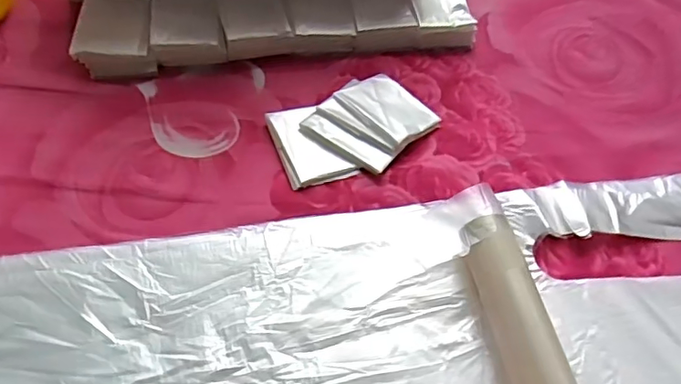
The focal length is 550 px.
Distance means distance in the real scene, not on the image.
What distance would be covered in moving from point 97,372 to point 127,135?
21.0cm

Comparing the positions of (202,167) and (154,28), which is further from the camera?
(154,28)

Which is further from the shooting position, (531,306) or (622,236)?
(622,236)

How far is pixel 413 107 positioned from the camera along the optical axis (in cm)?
51.4

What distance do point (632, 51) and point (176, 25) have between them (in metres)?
0.47

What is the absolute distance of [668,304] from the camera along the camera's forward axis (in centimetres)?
41.3

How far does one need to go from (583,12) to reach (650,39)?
0.08 metres

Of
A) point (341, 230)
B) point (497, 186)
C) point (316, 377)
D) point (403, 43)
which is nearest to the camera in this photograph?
point (316, 377)

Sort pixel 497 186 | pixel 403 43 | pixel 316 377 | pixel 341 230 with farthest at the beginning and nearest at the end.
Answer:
pixel 403 43, pixel 497 186, pixel 341 230, pixel 316 377

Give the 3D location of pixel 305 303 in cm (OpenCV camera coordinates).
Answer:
(-2.6, 8.2, 40.0)

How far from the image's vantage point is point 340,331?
39.4cm

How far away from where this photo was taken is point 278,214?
0.45 metres

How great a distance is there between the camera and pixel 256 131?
1.636ft

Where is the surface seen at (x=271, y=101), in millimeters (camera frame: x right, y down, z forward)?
(-65, -85, 519)

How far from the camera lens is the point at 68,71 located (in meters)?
0.53

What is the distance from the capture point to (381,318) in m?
0.40

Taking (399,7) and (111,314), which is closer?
(111,314)

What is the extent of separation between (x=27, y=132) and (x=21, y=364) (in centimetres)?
20.8

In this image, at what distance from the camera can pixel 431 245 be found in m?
0.41

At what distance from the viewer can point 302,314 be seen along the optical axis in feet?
1.30

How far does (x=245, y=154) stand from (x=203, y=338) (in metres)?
0.17

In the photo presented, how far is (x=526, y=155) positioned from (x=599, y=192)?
69 millimetres

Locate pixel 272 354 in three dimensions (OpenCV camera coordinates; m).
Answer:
(-0.048, 0.114, 0.380)
